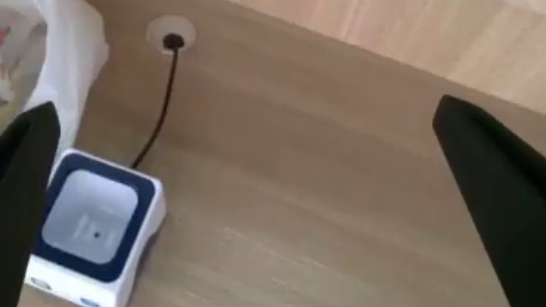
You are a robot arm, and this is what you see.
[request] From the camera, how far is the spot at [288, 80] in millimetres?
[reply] Roughly 548 mm
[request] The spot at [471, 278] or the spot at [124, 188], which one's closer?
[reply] The spot at [124, 188]
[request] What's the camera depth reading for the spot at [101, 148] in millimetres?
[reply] Roughly 469 mm
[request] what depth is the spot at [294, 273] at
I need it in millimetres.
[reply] Roughly 451 mm
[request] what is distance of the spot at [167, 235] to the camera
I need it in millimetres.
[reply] Roughly 444 mm
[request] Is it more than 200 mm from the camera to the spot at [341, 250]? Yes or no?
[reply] Yes
